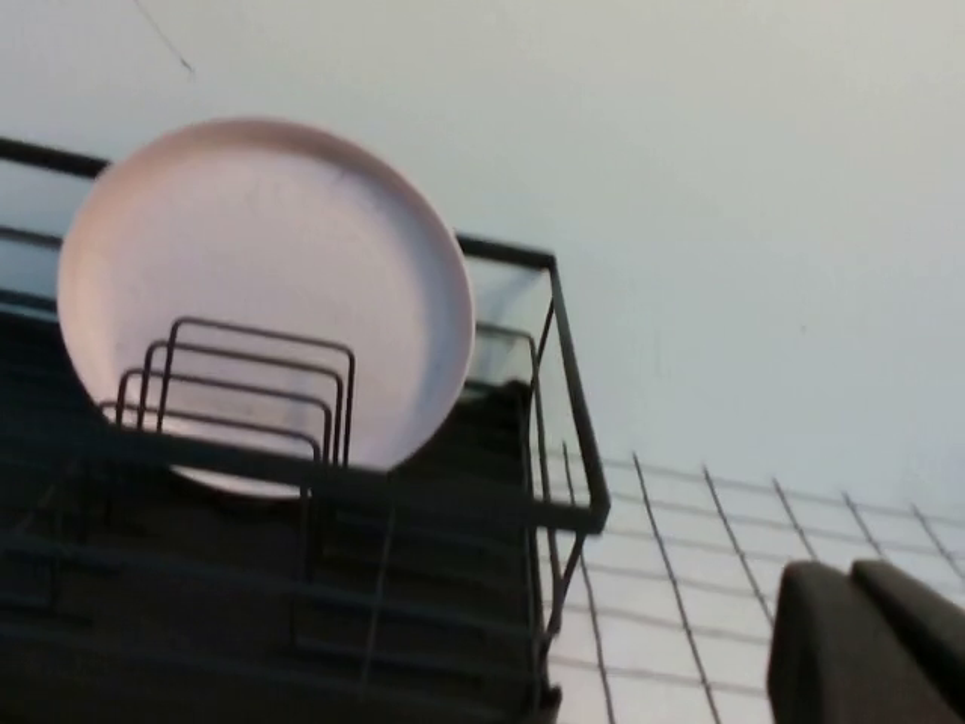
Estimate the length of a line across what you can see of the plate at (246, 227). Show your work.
True size ≈ 18.0 cm
Edges: (62, 249), (473, 320)
Size in pixels = √((473 - 62)² + (320 - 249)²) = 417 px
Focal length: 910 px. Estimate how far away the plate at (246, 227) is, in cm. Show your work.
Depth = focal length × true size / size in pixels = 910 × 18.0 / 417 = 39.3 cm
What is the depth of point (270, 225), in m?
0.396
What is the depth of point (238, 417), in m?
0.412
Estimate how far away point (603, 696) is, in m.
0.347
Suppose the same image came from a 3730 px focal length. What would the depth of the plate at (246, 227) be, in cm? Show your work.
Depth = focal length × true size / size in pixels = 3730 × 18.0 / 417 = 161.0 cm
